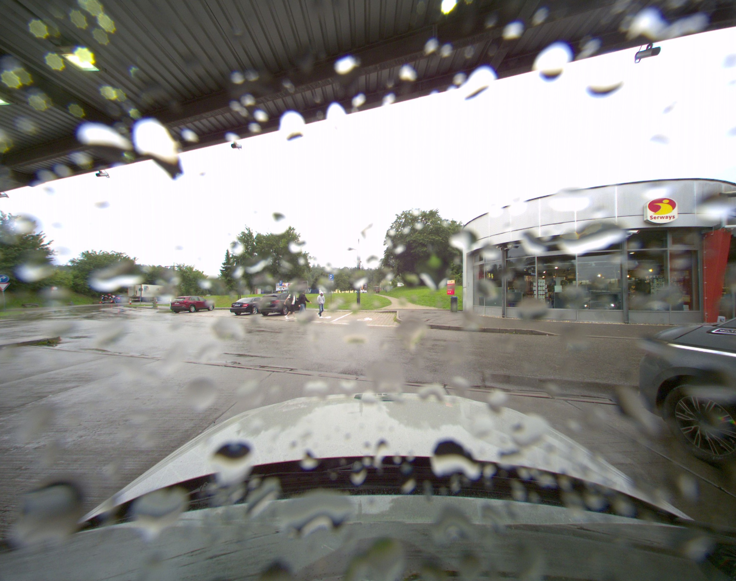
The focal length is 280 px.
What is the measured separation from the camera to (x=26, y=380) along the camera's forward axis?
491 cm

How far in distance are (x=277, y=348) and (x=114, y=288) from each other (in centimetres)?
7287

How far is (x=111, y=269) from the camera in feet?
185

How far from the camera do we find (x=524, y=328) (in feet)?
31.1

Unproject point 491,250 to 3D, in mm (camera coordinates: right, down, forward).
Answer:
(6787, -2156, 15814)

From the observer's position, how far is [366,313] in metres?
19.6

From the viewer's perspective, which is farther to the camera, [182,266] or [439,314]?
[182,266]

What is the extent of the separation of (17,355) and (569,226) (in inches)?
726

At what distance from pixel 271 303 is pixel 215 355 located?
43.9ft

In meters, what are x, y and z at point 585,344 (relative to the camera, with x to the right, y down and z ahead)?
(5.78, 1.50, 7.50)

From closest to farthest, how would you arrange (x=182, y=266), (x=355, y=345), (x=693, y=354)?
1. (x=693, y=354)
2. (x=355, y=345)
3. (x=182, y=266)

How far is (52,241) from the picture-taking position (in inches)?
1646

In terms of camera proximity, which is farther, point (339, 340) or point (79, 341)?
point (79, 341)

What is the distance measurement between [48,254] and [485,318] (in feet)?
213

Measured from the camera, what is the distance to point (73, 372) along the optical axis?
5.41 meters

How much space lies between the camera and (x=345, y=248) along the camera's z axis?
2203 centimetres

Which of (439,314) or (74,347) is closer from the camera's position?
(74,347)

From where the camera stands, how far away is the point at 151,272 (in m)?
79.0

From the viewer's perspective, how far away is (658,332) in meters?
2.91

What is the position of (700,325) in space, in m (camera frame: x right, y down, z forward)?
(2.94, 0.33, 2.47)

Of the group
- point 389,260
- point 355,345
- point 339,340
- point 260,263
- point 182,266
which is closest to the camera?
point 355,345

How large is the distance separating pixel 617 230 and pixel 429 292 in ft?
67.5

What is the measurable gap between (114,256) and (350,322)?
233 ft
